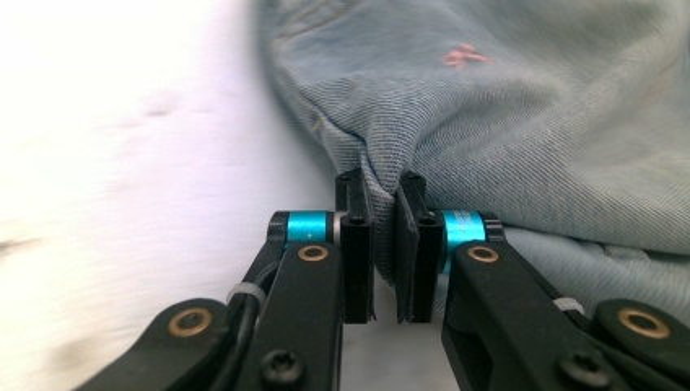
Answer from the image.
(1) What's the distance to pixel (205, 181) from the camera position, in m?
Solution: 0.140 m
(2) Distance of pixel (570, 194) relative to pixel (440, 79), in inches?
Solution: 2.5 in
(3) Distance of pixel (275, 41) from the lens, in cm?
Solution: 17.6 cm
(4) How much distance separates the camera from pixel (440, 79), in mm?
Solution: 138 mm
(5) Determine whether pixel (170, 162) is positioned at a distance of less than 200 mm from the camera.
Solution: yes
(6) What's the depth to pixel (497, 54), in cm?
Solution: 17.3 cm
